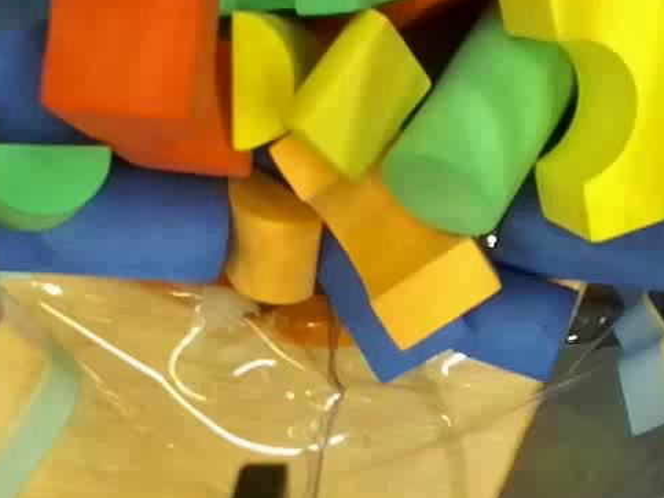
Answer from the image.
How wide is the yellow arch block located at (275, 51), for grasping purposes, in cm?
~1.9 cm
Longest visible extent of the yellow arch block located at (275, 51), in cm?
~3.3 cm
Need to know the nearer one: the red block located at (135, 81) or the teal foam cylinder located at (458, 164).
the red block
